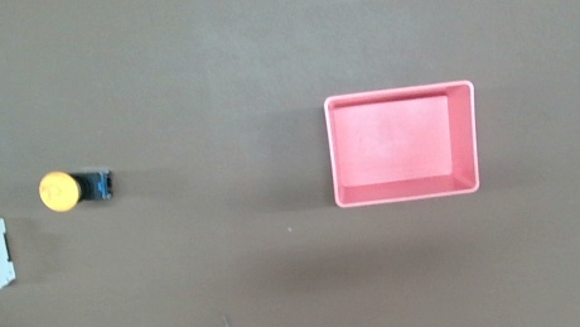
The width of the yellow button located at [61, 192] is 4.0 centimetres.
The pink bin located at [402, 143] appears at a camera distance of 54.1 centimetres.
